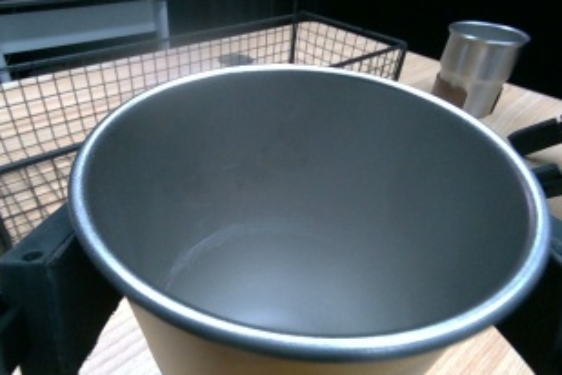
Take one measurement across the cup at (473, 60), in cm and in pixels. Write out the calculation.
True size ~ 6.9 cm
Endpoints: (445, 46), (507, 78)
Size in pixels = sqrt((507 - 445)**2 + (78 - 46)**2) = 70 px
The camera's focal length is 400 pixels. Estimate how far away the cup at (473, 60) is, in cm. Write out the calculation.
Depth = focal length * true size / size in pixels = 400 * 6.9 / 70 = 39.4 cm
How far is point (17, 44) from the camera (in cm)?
160.6
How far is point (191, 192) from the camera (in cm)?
10.2
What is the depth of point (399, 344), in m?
0.045
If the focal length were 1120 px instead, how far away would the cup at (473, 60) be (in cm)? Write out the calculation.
Depth = focal length * true size / size in pixels = 1120 * 6.9 / 70 = 110.4 cm
